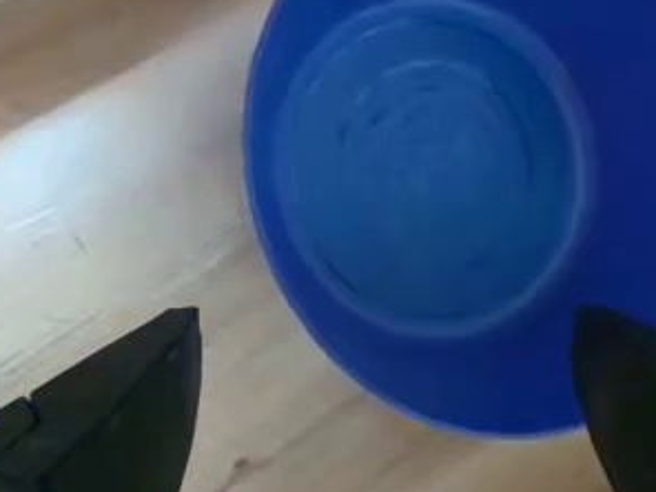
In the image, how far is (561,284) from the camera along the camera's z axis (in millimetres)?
196

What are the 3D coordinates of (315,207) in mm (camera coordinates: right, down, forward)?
(-3, -10, 183)

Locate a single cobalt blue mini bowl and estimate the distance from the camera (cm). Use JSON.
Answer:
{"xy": [504, 145], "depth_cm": 19.8}

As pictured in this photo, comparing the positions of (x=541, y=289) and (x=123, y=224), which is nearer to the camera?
(x=123, y=224)

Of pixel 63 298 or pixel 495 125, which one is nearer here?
pixel 63 298

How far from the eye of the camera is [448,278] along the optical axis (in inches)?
7.59

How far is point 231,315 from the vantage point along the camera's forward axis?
17.9cm

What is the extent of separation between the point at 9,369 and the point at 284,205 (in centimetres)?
7.4

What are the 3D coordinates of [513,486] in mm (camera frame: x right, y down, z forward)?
(51, 66, 201)

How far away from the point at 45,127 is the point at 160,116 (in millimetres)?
27

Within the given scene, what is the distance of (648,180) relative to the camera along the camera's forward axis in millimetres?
183

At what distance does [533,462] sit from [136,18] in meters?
0.158

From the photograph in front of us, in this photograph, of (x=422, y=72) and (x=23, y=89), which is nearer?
(x=23, y=89)

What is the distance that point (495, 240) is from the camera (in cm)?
19.7

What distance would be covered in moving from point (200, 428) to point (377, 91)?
9.7cm

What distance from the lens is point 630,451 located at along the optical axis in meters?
0.091

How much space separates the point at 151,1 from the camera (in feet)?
0.568

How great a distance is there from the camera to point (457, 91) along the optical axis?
19.4cm
